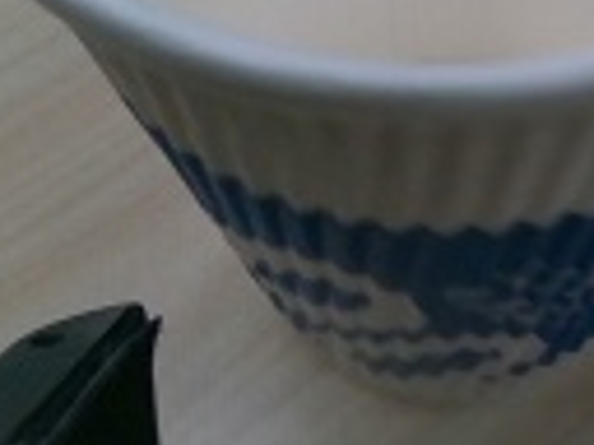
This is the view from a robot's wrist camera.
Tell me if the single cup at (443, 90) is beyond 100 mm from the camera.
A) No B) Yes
A
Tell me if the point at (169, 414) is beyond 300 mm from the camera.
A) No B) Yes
A
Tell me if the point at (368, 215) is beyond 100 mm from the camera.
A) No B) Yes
A
